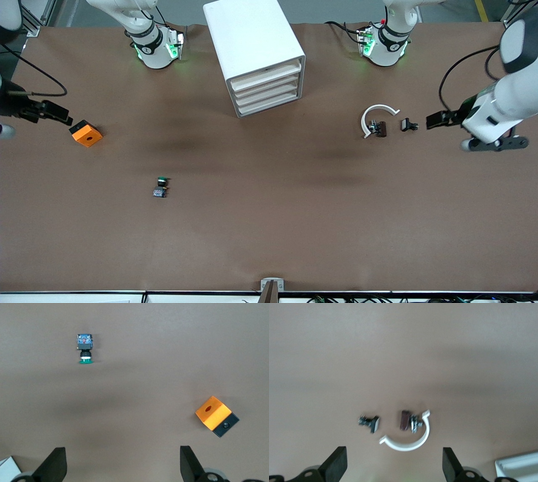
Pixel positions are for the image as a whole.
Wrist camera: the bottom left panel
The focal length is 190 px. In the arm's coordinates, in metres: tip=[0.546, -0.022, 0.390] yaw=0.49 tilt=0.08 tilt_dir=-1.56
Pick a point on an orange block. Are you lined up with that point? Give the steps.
Orange block: at (216, 415)
Spot straight below the gripper: (136, 374)
Offset right in the image ~ 0.203 m
Offset up in the image ~ -0.095 m
Image right, in the arm's axes = (cos(yaw), sin(yaw)) = (cos(0.49), sin(0.49)) = (0.882, 0.471)
Image up, in the arm's axes = (-sin(yaw), cos(yaw)) = (-0.471, 0.882)
Move = offset right * image right + offset up * image up = 0.203 * (0.882, 0.471) + (-0.095) * (-0.471, 0.882) = (0.224, 0.012) m
New position = tip + move = (0.546, -0.022) + (0.224, 0.012) = (0.770, -0.010) m
Length of the move = sqrt(0.224**2 + 0.012**2) = 0.224 m
Lined up (within 0.02 m)? 0.224 >= 0.02, so no
